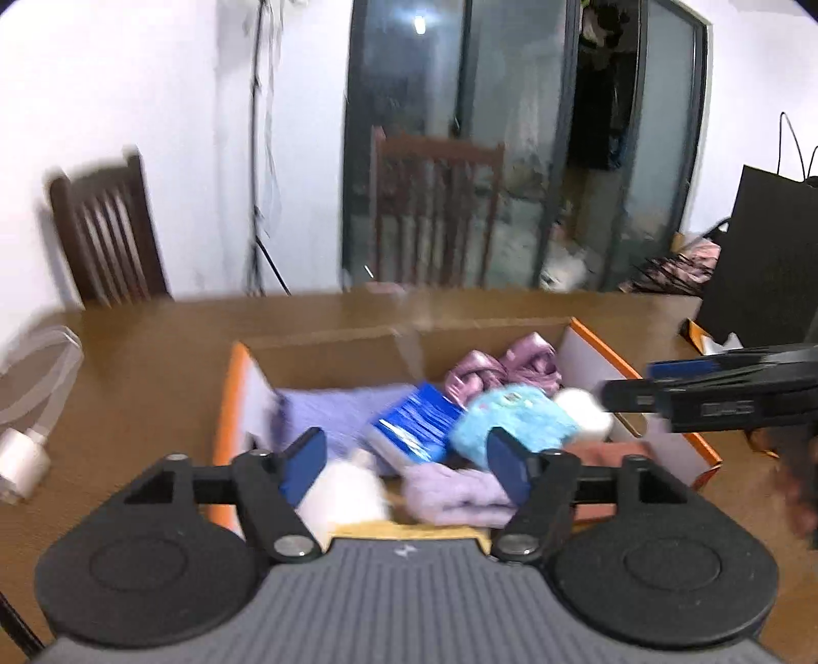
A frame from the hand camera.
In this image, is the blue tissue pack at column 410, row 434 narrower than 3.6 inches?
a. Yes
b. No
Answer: a
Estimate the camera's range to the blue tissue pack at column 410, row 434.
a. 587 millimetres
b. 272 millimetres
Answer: b
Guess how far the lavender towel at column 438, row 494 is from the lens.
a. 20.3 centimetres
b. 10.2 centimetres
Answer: a
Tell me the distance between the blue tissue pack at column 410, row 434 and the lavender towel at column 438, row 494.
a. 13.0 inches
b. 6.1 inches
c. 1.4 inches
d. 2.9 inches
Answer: d
